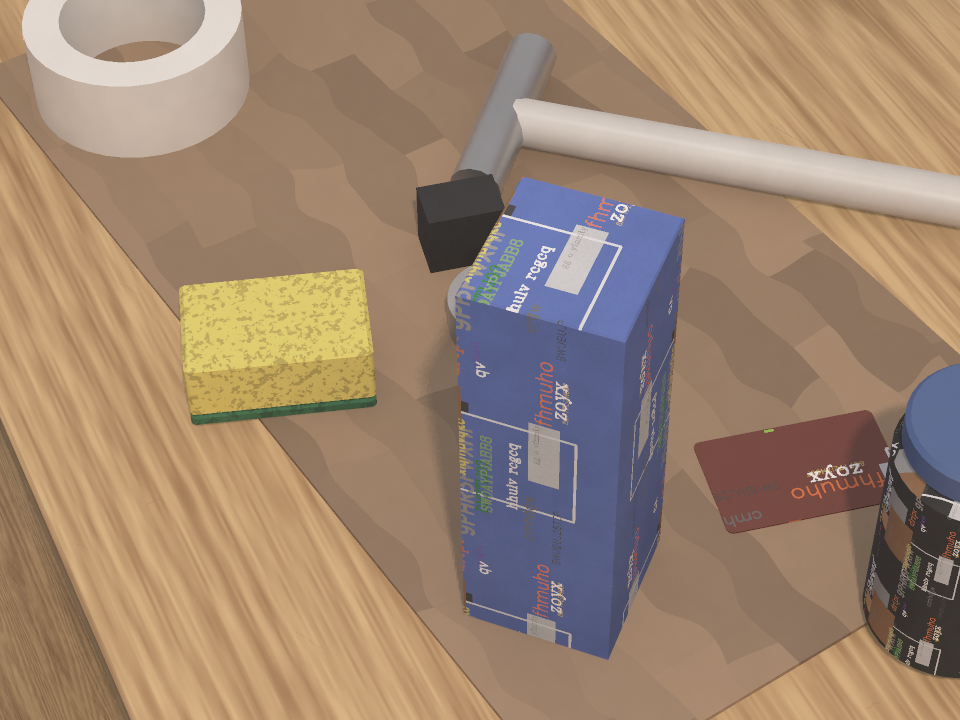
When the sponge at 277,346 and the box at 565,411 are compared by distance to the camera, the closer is the box.
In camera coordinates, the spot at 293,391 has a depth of 102.2 centimeters.
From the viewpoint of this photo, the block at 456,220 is 107.5 centimeters away.
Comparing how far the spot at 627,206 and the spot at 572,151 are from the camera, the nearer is the spot at 627,206.
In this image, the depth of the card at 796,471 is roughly 100.8 centimeters.
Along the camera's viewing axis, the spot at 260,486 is 100.9 centimeters out.
